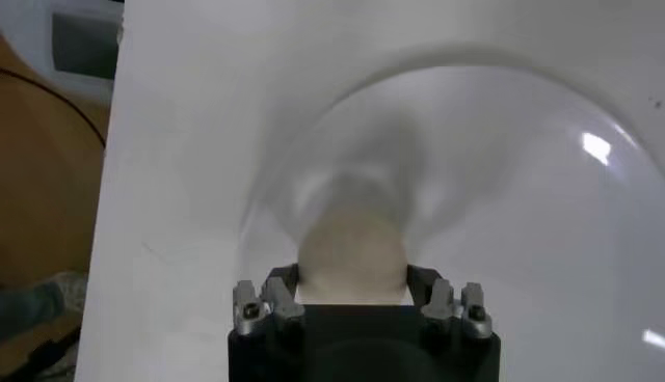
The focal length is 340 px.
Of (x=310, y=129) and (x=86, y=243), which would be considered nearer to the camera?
(x=310, y=129)

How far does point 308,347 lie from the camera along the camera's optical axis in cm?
13.7

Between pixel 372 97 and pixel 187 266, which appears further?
pixel 187 266

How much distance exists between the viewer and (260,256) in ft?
0.819

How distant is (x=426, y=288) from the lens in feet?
0.643

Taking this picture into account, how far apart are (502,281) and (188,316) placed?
0.247 meters

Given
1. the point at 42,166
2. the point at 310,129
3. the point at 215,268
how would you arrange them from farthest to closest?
the point at 42,166 → the point at 215,268 → the point at 310,129

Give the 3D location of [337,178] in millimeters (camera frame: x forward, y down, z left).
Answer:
(249, -11, -1)

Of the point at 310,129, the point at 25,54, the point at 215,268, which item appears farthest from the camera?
the point at 25,54

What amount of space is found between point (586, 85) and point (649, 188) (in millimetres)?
85

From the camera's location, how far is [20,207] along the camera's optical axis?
931 millimetres

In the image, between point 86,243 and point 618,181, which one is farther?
point 86,243

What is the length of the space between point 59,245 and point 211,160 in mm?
974

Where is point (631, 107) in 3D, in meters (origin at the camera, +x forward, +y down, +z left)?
(0.250, -0.063, -0.218)

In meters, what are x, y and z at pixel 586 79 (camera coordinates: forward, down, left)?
(0.249, -0.084, -0.185)

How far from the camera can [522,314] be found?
260mm

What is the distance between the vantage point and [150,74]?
0.842 ft

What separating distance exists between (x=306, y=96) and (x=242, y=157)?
67mm

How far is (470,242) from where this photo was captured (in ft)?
0.844

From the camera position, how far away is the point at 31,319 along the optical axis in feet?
3.075

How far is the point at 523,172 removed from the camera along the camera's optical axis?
0.249m

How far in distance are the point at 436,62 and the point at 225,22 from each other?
0.525ft

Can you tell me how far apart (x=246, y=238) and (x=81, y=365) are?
183mm
